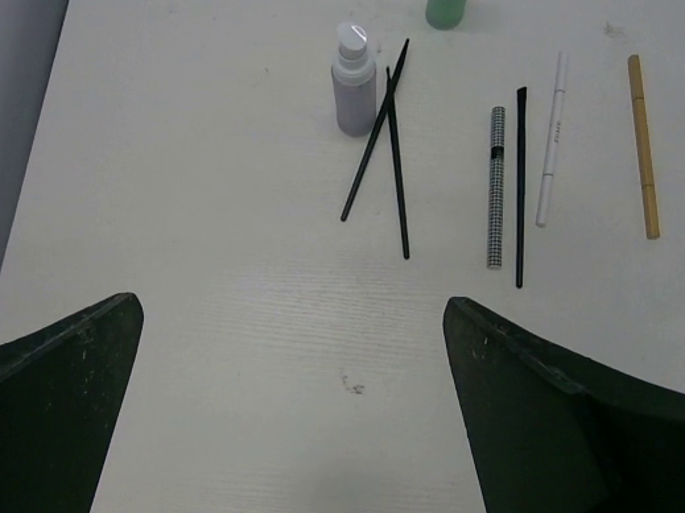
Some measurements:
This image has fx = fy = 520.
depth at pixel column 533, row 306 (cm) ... 37.2
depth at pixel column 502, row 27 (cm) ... 43.0
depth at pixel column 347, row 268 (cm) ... 38.2
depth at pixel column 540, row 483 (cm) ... 9.2
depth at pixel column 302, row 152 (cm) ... 40.6
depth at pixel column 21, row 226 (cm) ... 39.7
